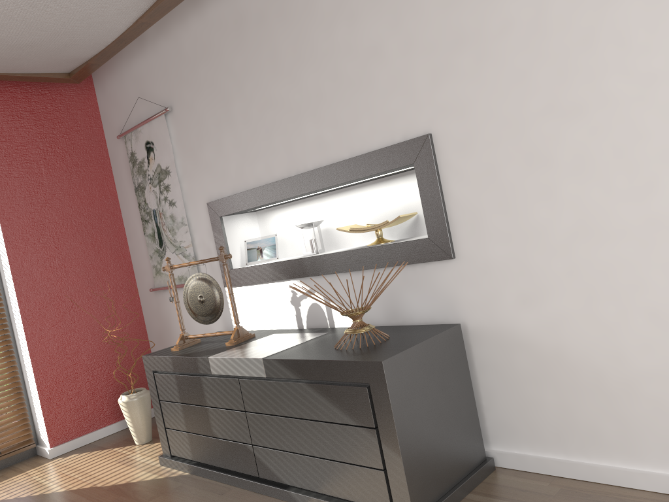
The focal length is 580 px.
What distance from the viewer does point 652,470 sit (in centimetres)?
195

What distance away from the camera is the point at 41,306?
3.74 metres

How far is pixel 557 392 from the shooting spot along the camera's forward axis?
213 cm

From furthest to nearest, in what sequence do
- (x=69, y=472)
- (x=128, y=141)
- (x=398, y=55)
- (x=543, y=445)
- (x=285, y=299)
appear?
(x=128, y=141)
(x=69, y=472)
(x=285, y=299)
(x=398, y=55)
(x=543, y=445)

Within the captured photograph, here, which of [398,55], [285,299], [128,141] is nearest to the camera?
[398,55]

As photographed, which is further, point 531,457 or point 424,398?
point 531,457

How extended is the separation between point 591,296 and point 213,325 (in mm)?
2327

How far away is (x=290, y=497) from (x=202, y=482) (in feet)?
2.04

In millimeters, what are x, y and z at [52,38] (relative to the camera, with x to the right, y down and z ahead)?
(-1467, -1103, 3014)

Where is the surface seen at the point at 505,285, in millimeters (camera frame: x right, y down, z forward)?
(653, 133, 2205)

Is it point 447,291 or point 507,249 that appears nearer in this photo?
point 507,249

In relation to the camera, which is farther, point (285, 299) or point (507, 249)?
point (285, 299)

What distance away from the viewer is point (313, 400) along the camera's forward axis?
2215 mm

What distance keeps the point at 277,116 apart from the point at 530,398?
1.76 meters

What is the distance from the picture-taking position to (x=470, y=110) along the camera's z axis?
2.19 m

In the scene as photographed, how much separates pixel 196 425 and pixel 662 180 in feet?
7.45

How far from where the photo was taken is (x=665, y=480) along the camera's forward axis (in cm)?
191

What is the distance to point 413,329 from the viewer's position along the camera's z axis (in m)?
2.36

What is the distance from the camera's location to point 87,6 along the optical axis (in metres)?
2.78

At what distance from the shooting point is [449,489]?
2.12 meters

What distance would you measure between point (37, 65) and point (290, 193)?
5.91 ft

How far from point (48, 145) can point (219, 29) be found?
159 centimetres

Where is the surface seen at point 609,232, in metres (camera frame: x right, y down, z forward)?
(0.91, -0.06, 1.92)
